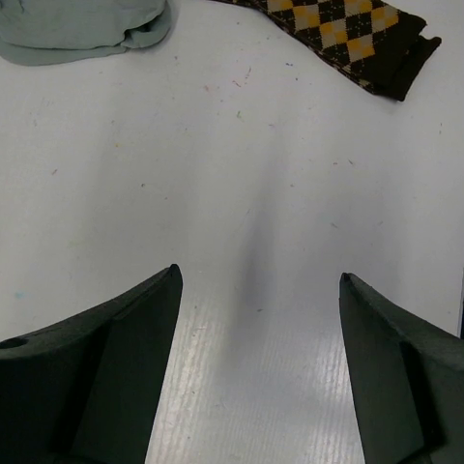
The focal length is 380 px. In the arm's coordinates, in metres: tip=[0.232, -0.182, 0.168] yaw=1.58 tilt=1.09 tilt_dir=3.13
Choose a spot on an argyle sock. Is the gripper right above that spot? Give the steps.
Argyle sock: pixel (367, 39)
Going straight down, the gripper lands at: (262, 296)
Gap right in the picture ≈ 0.093 m
Gap up in the picture ≈ 0.231 m
Picture right, in the arm's axes = (cos(yaw), sin(yaw)) = (cos(1.58), sin(1.58)) = (-0.009, 1.000)
Picture up, in the arm's axes = (-sin(yaw), cos(yaw)) = (-1.000, -0.009)
Move = gap right × picture right + gap up × picture up = 0.093 × (-0.009, 1.000) + 0.231 × (-1.000, -0.009) = (-0.232, 0.091) m
New position = tip + move = (0.232, -0.182) + (-0.232, 0.091) = (0.000, -0.091) m
Length of the move = √((-0.232)² + 0.091²) = 0.249 m
Lined up (within 0.02 m)? 0.249 ≥ 0.02, so no
